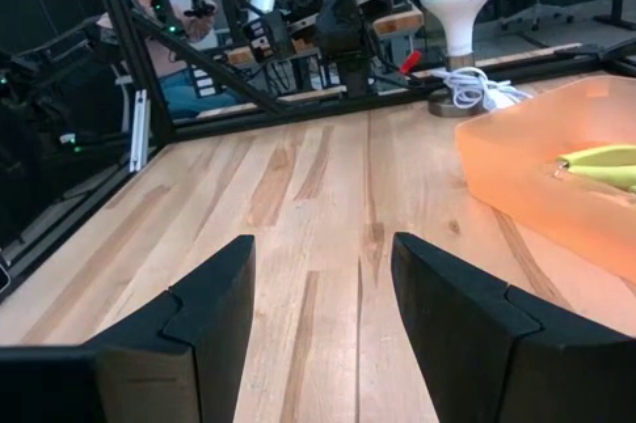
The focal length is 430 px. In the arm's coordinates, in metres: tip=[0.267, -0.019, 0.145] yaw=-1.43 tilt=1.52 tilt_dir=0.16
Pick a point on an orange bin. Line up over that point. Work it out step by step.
Orange bin: at (609, 215)
Going straight down, the gripper lands: below the picture
Error right in the picture ~ 0.170 m
Error up in the picture ~ 0.148 m
Picture right, in the arm's axes = (cos(yaw), sin(yaw)) = (cos(-1.43), sin(-1.43)) = (0.140, -0.990)
Picture up, in the arm's axes = (-sin(yaw), cos(yaw)) = (0.990, 0.140)
Move = error right * picture right + error up * picture up = 0.170 * (0.140, -0.990) + 0.148 * (0.990, 0.140) = (0.170, -0.148) m
Goal = tip + move = (0.267, -0.019) + (0.170, -0.148) = (0.437, -0.167) m
Distance to move = sqrt(0.170**2 + (-0.148)**2) = 0.225 m
Lined up before moving (within 0.02 m)? 0.225 >= 0.02, so no
